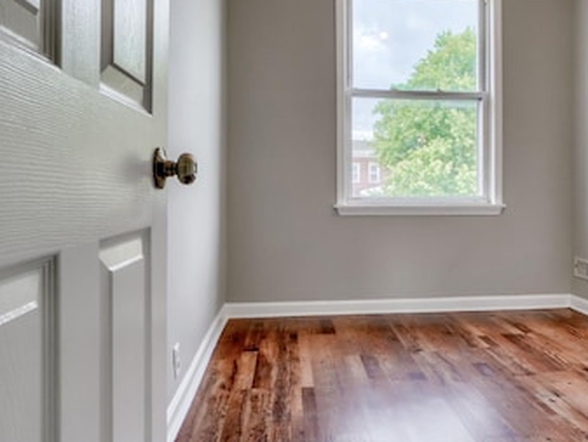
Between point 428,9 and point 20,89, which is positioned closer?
point 20,89

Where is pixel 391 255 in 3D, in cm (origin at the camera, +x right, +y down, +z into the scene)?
(68, 23, 338)

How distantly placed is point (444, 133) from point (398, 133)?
1.07 feet

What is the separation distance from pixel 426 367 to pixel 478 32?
234 centimetres

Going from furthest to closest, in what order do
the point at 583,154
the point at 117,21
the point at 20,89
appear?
the point at 583,154, the point at 117,21, the point at 20,89

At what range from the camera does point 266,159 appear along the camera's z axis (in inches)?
130

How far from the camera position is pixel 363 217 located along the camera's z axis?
336 cm

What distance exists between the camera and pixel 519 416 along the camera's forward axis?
1822mm

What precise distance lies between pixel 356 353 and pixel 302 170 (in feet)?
4.18

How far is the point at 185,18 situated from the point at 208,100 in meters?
0.62

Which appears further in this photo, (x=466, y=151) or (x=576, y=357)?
(x=466, y=151)

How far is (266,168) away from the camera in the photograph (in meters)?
3.32

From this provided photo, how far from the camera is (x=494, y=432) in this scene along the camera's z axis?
1.72 meters

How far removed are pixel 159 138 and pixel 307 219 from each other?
2502mm

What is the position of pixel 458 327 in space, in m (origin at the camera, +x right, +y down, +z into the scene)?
(1.02, 0.65, 3.01)

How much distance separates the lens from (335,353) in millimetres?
2613

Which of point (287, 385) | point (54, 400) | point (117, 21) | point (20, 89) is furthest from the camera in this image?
point (287, 385)

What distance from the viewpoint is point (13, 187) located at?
45 centimetres

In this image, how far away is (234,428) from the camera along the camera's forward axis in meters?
1.85

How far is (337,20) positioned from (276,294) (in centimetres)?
186

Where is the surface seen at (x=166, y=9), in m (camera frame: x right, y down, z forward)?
(-0.24, -0.40, 0.96)

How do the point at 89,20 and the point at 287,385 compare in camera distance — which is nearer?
the point at 89,20

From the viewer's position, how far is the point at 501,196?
3.33 metres
